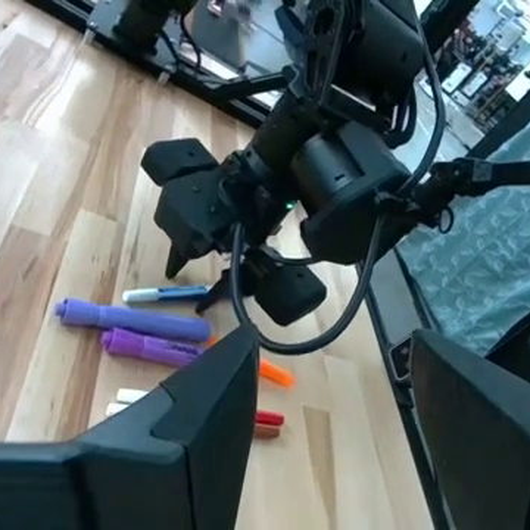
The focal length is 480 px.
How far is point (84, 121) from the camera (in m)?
0.522
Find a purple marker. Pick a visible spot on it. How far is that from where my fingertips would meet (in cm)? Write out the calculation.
Where the fingertips would meet: at (344, 353), depth ≈ 11.0 cm
Purple marker: at (80, 314), depth ≈ 34.5 cm
Forward = object depth - fingertip depth = 34.5 - 11.0 = 23.5 cm
Right of the fingertips ≈ -17.0 cm
Down from the fingertips ≈ 1.3 cm
Straight-line distance = √(forward² + right² + down²) = √(23.5² + (-17.0)² + 1.3²) = 29.0 cm
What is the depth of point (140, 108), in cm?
61.1
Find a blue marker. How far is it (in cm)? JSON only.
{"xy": [158, 293], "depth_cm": 40.6}
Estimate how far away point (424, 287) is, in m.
2.699
